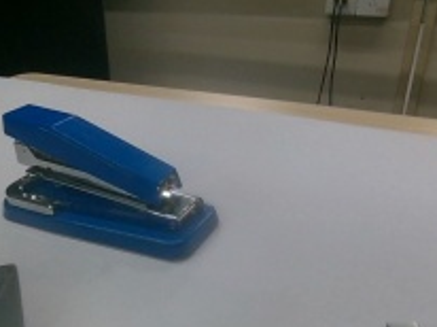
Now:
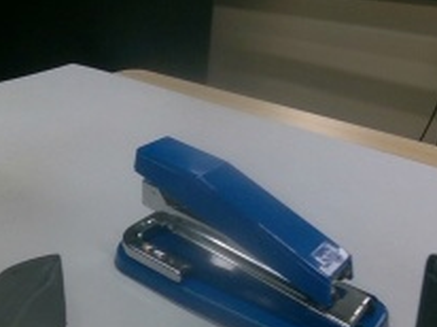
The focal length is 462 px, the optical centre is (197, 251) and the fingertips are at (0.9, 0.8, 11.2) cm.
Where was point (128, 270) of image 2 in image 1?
[13, 217]
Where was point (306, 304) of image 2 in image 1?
[145, 209]
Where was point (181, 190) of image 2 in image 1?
[42, 141]
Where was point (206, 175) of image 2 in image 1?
[58, 125]
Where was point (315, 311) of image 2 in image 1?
[152, 212]
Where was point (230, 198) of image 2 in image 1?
[77, 139]
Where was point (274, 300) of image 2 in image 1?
[123, 212]
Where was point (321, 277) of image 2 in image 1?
[149, 184]
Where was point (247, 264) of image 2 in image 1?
[101, 190]
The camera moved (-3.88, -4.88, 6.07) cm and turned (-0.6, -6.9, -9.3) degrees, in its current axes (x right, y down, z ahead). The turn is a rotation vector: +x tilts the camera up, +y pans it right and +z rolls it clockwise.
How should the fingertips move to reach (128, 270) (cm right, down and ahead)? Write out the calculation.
In image 1: (13, 217)
Lens distortion: small
Corrected for the turn = (13, 217) rotated by (0.6, 6.9, 9.3) degrees = (82, 190)
Disparity in y = 190 - 270 = -80 px
Pixels from centre = 190 - 251 = -61 px
Depth = (focal length * move down - pixels from centre * move ahead) / disparity = (462 * (-4.88) - (-61) * 6.07) / (-80) = (-2254.56 - (-370.27)) / (-80) = -1884.29 / (-80) = 23.6 cm
Right of the camera = (x - centre x) * depth / focal length = (128 - 197) * 23.6 / 462 = -3.5 cm
Down from the camera = (y - centre y) * depth / focal length = (270 - 251) * 23.6 / 462 = 1.0 cm
Offset = (right, down, depth) - fingertips = (-3.5, 1.0, 23.6) - (0.9, 0.8, 11.2) = (-4.4, 0.2, 12.4) cm
Between the fingers? no
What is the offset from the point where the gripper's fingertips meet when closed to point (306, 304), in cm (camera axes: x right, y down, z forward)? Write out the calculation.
In image 1: (145, 209)
Lens distortion: small
Corrected for the turn = (145, 209) rotated by (0.6, 6.9, 9.3) degrees = (208, 201)
Disparity in y = 201 - 304 = -103 px
Pixels from centre = 201 - 251 = -50 px
Depth = (focal length * move down - pixels from centre * move ahead) / disparity = (462 * (-4.88) - (-50) * 6.07) / (-103) = (-2254.56 - (-303.5)) / (-103) = -1951.06 / (-103) = 18.9 cm
Right of the camera = (x - centre x) * depth / focal length = (306 - 197) * 18.9 / 462 = 4.5 cm
Down from the camera = (y - centre y) * depth / focal length = (304 - 251) * 18.9 / 462 = 2.2 cm
Offset = (right, down, depth) - fingertips = (4.5, 2.2, 18.9) - (0.9, 0.8, 11.2) = (3.6, 1.4, 7.7) cm
Between the fingers? no
